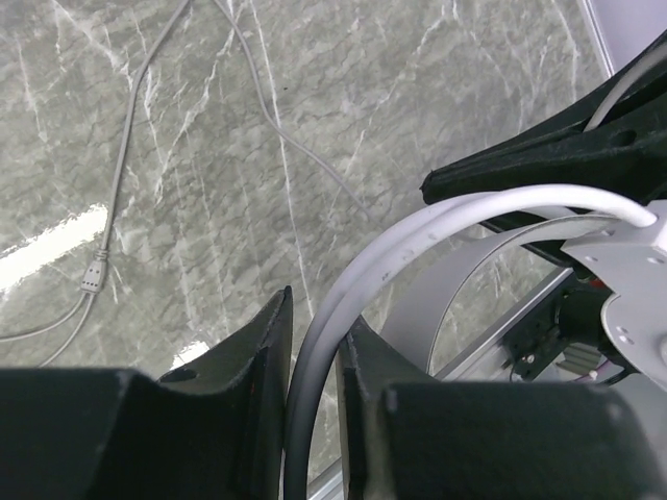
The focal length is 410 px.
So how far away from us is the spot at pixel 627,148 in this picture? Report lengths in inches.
6.0 inches
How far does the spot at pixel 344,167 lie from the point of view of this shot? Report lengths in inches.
15.5 inches
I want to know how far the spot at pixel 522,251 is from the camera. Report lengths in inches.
19.1 inches
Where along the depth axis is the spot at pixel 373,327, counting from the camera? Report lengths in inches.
16.4 inches
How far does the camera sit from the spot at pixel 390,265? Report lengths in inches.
4.5 inches
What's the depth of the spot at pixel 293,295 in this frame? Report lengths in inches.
15.1 inches
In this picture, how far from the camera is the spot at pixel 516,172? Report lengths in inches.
6.8 inches
